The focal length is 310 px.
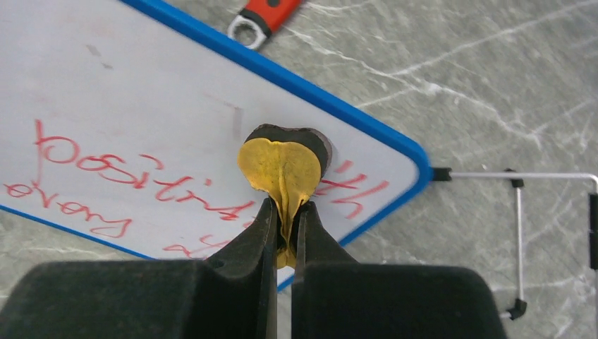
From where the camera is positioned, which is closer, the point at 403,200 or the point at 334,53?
the point at 403,200

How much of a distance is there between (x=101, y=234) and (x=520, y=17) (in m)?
0.474

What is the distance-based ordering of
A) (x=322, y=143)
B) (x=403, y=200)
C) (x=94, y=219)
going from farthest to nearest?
(x=94, y=219) > (x=403, y=200) > (x=322, y=143)

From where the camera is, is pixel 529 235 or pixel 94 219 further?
pixel 529 235

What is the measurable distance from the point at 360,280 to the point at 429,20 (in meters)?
0.357

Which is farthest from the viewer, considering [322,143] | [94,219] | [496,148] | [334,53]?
[496,148]

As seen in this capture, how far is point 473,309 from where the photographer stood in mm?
32

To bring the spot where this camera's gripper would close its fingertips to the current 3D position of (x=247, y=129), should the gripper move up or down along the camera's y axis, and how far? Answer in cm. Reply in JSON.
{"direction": "up", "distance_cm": 3.6}

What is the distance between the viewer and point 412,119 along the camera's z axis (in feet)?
1.029

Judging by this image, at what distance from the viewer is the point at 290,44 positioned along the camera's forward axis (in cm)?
29.0

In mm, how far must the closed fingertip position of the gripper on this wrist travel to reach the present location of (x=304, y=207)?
21

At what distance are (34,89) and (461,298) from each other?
0.589ft

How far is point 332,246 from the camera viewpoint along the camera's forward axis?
90mm

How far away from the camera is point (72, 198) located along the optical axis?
197mm

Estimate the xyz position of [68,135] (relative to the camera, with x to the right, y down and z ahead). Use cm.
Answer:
(-12.0, -1.6, 15.5)

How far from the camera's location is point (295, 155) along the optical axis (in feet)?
0.370

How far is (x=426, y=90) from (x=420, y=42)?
0.052m

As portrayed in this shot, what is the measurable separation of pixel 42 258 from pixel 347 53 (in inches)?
12.50

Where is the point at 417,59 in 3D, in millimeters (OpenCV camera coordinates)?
(117, -113, 318)

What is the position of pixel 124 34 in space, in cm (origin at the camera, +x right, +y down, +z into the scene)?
(-6.8, -5.0, 11.4)

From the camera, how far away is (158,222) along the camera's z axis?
0.204m

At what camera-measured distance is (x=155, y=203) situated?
7.40 inches

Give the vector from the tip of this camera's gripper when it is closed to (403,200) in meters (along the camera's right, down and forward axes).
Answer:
(0.055, -0.002, 0.005)

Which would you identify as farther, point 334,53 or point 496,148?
point 496,148

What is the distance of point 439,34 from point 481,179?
16.2 centimetres

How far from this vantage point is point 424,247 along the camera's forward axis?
31.1cm

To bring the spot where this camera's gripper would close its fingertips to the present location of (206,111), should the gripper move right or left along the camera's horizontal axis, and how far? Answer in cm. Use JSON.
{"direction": "left", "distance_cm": 3.7}
